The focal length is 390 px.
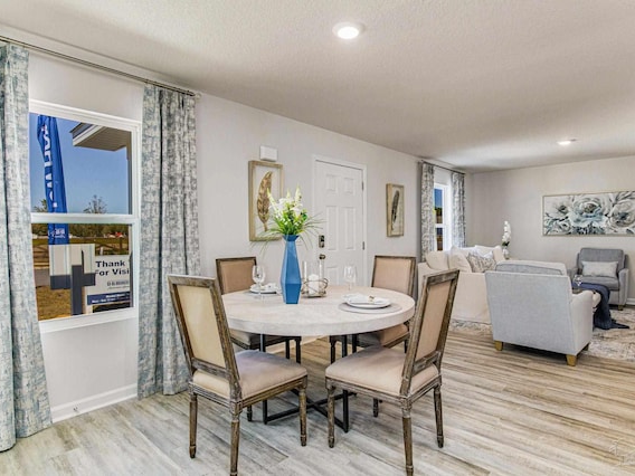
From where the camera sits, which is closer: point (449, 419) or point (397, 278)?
point (449, 419)

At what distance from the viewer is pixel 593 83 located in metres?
3.16

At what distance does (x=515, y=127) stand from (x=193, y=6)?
12.5 feet

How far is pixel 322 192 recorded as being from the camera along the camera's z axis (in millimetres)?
4485

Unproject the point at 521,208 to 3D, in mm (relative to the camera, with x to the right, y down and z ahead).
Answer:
(3794, -550, 7357)

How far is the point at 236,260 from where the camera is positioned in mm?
3315

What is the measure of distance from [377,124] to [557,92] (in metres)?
1.70

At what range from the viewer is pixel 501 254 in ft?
20.6

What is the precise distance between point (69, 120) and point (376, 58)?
2.12 metres

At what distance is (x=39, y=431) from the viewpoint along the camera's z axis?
2.36 m

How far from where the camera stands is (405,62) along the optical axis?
2746 millimetres

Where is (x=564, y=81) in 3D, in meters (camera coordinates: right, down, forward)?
(1.94, -1.24, 3.11)

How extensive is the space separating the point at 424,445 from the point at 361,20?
2.40m

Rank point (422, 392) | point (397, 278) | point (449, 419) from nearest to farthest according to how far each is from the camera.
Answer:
point (422, 392) < point (449, 419) < point (397, 278)

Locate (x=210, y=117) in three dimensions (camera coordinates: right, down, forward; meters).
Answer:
(-0.92, -1.03, 3.38)

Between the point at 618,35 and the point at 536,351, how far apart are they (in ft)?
9.21

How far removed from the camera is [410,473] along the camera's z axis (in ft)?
6.26

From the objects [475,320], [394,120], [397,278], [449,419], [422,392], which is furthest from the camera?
[475,320]

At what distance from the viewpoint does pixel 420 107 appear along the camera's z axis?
3784 millimetres

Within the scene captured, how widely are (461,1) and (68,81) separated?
2450mm

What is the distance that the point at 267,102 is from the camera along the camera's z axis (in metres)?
3.58

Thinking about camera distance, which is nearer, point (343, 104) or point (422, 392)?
point (422, 392)
